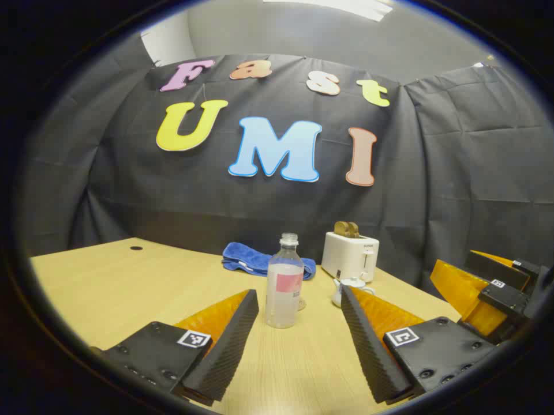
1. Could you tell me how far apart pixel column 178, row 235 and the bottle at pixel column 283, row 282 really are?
Best guess: 68.5 centimetres.
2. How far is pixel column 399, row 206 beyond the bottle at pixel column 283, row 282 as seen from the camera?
Around 43.9 centimetres deeper.
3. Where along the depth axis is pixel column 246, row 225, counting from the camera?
That's 76.5 centimetres.
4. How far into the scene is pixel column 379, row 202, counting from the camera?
It's about 74.3 centimetres away.
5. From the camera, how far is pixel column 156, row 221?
78.3 centimetres.
